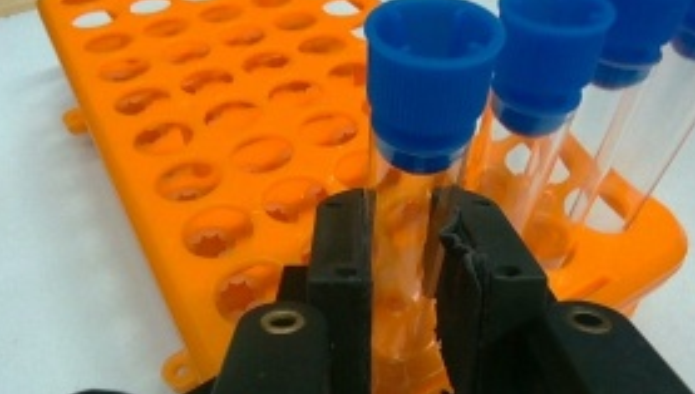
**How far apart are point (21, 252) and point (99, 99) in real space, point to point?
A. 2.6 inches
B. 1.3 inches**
A

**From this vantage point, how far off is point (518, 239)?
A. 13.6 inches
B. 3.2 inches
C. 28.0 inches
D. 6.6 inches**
B

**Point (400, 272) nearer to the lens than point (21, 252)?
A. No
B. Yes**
B

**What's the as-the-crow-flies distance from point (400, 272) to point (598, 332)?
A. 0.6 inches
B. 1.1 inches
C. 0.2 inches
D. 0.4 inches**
B

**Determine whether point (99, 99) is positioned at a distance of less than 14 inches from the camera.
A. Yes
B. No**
A

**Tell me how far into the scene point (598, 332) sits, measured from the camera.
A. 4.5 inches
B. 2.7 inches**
B

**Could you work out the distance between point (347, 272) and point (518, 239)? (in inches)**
1.0 inches.

